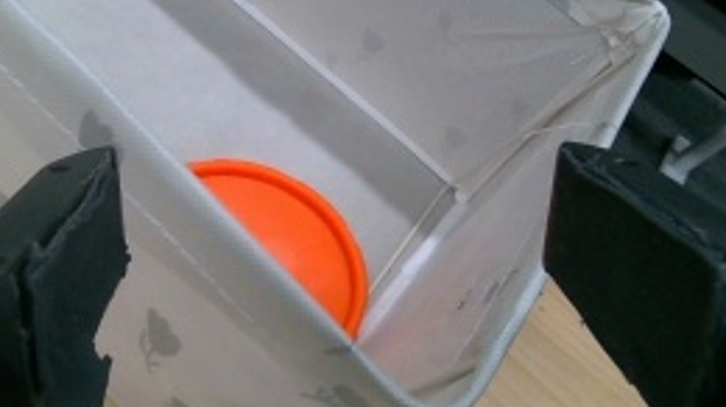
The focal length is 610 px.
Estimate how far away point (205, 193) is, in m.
0.159
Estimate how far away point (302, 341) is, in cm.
15.8
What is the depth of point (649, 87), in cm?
188.6
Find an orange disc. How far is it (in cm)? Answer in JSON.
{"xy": [289, 232], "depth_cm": 38.2}
